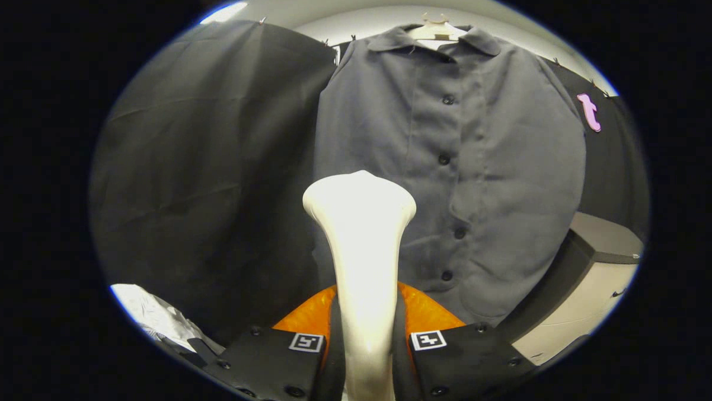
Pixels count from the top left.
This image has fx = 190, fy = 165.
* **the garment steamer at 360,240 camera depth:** 12.5 centimeters.
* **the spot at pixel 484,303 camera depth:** 19.6 centimeters.
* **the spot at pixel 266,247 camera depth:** 74.3 centimeters.
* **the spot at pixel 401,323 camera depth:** 8.1 centimeters.
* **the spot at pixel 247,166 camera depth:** 61.2 centimeters.
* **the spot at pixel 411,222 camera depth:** 24.8 centimeters.
